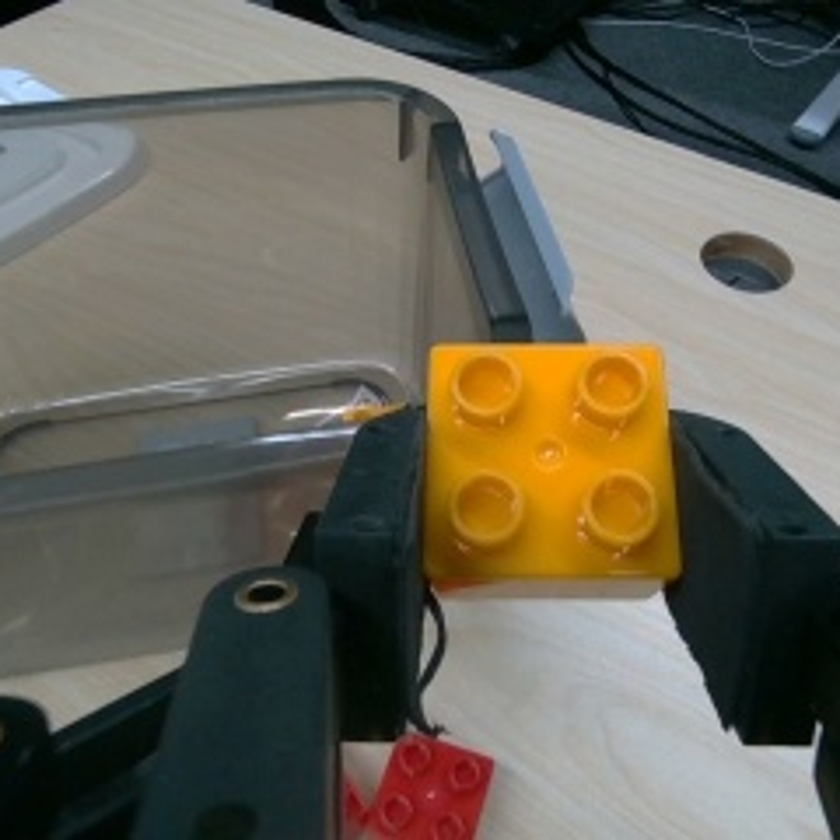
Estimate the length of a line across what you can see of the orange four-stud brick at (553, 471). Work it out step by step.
Actual span ≈ 3.1 cm
Edges: (553, 344), (553, 579)
Span in pixels = 579 - 344 = 235 px
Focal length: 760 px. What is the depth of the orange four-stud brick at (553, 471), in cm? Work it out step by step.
Distance from the camera = focal length × actual span / span in pixels = 760 × 3.1 / 235 = 10.0 cm
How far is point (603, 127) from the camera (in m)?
0.493
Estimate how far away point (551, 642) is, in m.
0.280
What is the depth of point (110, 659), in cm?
26.6
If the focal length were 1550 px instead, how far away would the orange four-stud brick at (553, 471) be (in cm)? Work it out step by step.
Distance from the camera = focal length × actual span / span in pixels = 1550 × 3.1 / 235 = 20.4 cm
